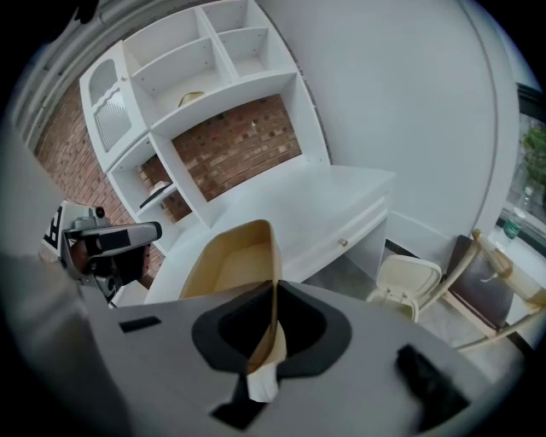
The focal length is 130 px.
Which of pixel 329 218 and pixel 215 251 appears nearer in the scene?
pixel 215 251

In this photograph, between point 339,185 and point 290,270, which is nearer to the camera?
point 290,270

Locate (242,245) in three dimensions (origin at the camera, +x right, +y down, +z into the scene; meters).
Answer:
(-0.050, 0.044, 0.192)

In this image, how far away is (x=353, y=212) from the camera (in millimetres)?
327

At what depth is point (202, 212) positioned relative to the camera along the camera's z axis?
58.1 cm

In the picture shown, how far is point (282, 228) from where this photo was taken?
1.192 feet

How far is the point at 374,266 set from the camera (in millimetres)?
662

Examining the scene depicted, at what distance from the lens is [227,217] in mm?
610

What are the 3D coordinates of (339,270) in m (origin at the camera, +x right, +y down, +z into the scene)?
(0.510, 0.425, 0.916)

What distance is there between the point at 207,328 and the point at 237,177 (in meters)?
0.88

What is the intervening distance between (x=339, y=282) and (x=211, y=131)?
1.35 metres

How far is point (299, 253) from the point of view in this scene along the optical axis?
1.022ft

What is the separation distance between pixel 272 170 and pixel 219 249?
0.71 meters

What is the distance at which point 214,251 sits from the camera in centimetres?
18.1

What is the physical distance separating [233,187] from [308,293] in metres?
0.86

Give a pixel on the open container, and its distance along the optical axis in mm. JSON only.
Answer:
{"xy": [230, 260], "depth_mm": 188}

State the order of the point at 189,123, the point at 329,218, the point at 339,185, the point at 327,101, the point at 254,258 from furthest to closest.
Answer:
the point at 327,101 > the point at 189,123 > the point at 339,185 > the point at 329,218 > the point at 254,258

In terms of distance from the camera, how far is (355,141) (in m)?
0.72
